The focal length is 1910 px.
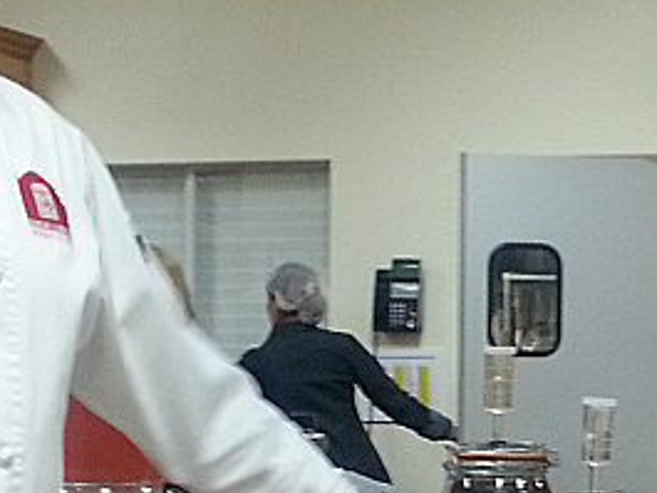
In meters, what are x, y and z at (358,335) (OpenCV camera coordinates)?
(0.09, 0.28, 6.04)

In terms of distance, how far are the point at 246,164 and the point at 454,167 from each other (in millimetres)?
707

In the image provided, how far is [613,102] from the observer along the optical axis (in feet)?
19.2

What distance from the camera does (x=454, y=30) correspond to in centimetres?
603

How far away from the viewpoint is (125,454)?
276cm

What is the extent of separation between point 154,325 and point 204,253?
4501mm

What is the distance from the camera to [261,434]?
1.88 metres

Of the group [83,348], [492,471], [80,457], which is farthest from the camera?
[80,457]

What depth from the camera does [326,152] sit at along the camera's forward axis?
20.1ft

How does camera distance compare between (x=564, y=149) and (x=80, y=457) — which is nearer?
(x=80, y=457)

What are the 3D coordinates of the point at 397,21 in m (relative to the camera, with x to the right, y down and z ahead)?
(0.22, -0.72, 6.09)

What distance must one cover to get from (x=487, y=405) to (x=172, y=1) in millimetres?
4270

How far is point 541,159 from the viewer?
5874 mm

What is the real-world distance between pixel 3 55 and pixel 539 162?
1765 mm

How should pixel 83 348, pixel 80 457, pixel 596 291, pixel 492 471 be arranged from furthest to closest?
pixel 596 291
pixel 80 457
pixel 492 471
pixel 83 348

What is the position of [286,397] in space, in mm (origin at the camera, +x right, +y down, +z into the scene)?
(-123, 440, 5580)

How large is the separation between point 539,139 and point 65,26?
167 centimetres

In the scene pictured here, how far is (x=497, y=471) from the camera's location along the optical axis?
2.14m

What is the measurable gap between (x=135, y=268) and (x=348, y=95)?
433 centimetres

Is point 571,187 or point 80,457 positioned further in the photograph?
point 571,187

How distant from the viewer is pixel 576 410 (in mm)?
5691

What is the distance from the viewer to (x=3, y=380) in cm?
157

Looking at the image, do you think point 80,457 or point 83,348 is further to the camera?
point 80,457
